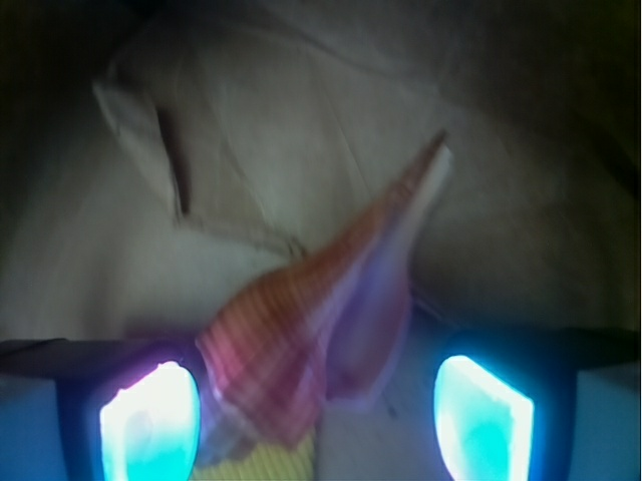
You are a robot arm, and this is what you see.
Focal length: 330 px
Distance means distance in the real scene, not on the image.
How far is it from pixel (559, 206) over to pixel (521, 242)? Roughly 15 millimeters.
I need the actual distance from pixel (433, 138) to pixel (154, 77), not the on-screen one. Roughly 70 millimeters.
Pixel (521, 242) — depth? Roughly 81 millimeters.
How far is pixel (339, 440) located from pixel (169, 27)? Roughly 110 millimeters.
